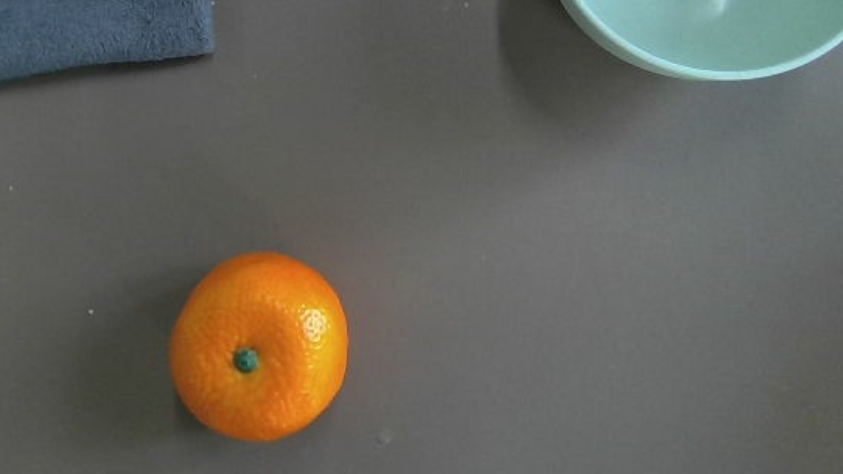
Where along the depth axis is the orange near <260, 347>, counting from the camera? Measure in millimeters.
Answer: 269 mm.
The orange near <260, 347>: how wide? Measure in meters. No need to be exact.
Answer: 0.07 m.
